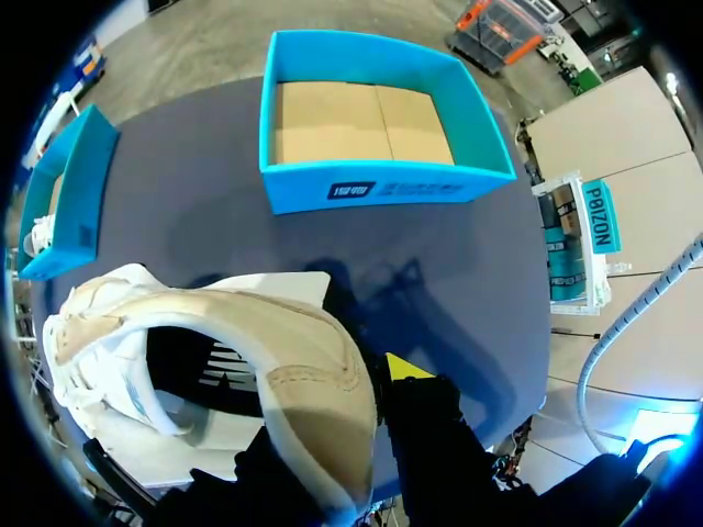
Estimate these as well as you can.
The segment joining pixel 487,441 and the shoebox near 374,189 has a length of 66.4 centimeters.
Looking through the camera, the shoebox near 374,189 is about 29.6 centimeters away.
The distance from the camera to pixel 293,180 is 22.4 centimeters.
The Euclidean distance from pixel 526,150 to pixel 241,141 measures 265.9 centimeters.
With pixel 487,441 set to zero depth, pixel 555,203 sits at 58.9 centimeters.
